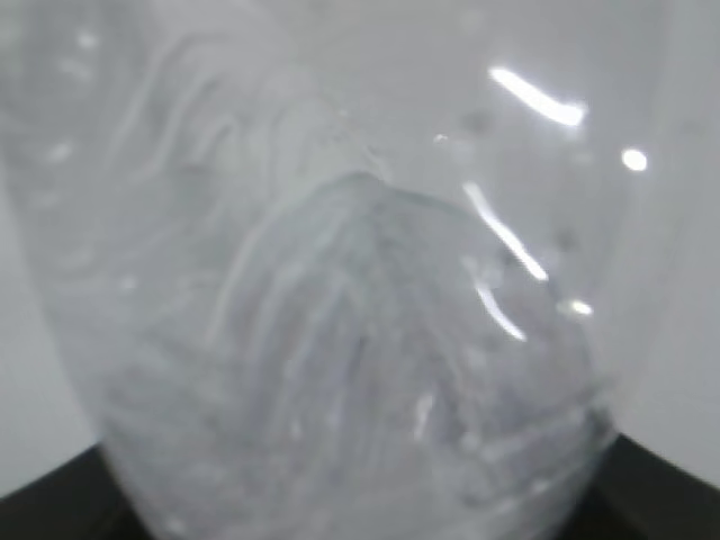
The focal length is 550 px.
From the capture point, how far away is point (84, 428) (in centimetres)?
29.5

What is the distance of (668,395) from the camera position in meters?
0.378

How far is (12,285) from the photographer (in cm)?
28.4

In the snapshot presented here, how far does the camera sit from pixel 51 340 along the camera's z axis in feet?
0.961

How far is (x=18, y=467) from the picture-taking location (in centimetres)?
25.4

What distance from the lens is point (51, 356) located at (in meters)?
0.291

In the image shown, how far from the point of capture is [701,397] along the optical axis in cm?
37.9

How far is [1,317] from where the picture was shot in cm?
27.2

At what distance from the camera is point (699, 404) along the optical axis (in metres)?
0.379
